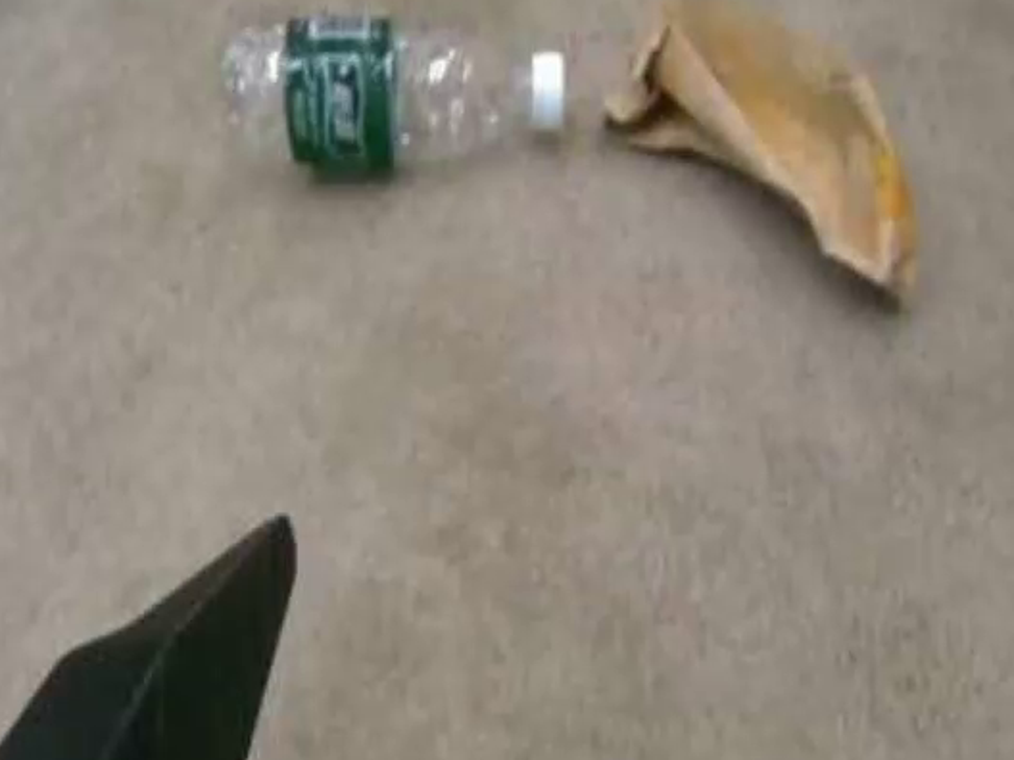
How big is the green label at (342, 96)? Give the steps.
Real size ≈ 5.1 cm
Endpoints: (287, 96), (392, 96)
Apparent size = 392 - 287 = 105 px
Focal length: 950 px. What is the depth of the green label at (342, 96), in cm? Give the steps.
Distance = focal length * real size / apparent size = 950 * 5.1 / 105 = 46.1 cm
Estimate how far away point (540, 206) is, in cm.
48.5
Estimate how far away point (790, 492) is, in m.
0.38
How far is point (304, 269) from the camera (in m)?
0.47
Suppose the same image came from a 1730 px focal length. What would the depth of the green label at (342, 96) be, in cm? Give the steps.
Distance = focal length * real size / apparent size = 1730 * 5.1 / 105 = 84.0 cm
